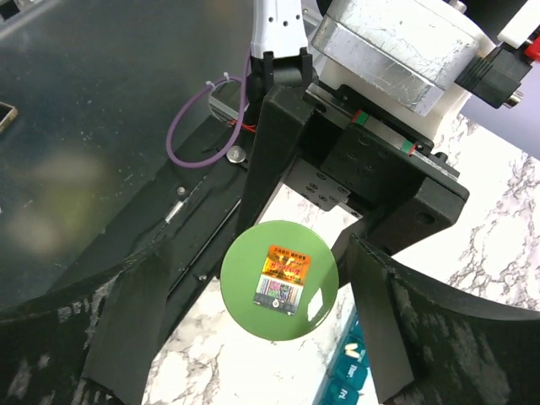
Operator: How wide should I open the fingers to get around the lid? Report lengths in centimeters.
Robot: 4.7 cm.
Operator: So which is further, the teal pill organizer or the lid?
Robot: The teal pill organizer.
